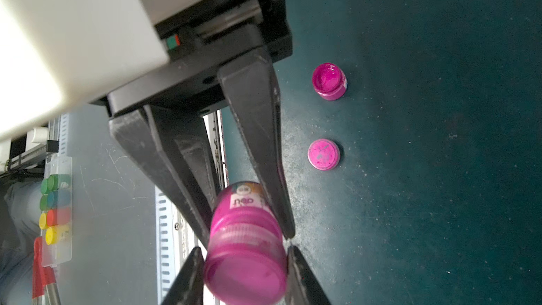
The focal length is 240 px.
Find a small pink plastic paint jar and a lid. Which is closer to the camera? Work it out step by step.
Small pink plastic paint jar: at (246, 260), depth ≈ 8.3 cm
Lid: at (323, 149), depth ≈ 26.3 cm
Compare the depths: 8.3 < 26.3
Closer: small pink plastic paint jar
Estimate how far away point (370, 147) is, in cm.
24.6
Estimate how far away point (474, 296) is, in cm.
19.2
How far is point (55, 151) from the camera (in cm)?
62.8
